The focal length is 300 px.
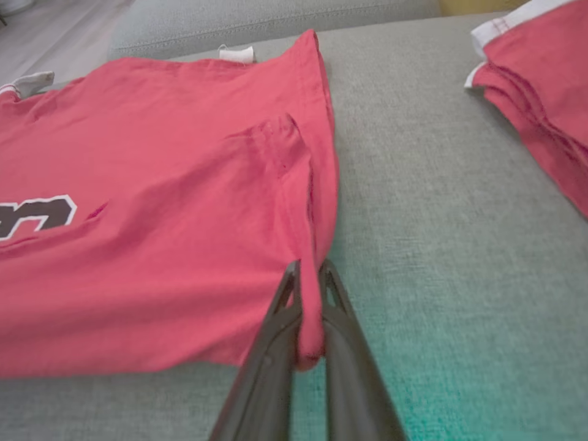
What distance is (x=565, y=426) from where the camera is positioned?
0.08 metres

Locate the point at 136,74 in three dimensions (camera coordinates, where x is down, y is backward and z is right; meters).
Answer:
(-0.107, -0.232, -0.116)

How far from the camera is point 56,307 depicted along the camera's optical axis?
0.12 m

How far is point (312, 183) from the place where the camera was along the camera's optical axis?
0.427ft

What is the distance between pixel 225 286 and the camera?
0.11m

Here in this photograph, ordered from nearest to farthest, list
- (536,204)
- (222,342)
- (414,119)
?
(222,342), (536,204), (414,119)

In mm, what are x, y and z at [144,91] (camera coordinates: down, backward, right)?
(-90, -221, -104)

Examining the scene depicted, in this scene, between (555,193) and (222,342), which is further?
(555,193)

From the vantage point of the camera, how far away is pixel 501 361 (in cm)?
9.5

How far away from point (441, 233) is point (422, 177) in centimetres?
3.3

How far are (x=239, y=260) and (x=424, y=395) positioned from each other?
0.272 ft

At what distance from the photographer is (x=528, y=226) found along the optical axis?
12.3cm

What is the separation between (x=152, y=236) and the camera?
0.14m

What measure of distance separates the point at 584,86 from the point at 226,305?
0.599ft

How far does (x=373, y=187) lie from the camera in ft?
0.48

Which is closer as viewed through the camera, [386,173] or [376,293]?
[376,293]

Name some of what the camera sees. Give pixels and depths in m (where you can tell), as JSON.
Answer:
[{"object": "garment", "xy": [98, 245], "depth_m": 0.136}, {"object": "cushion", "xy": [274, 11]}]

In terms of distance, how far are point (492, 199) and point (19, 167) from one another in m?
0.27
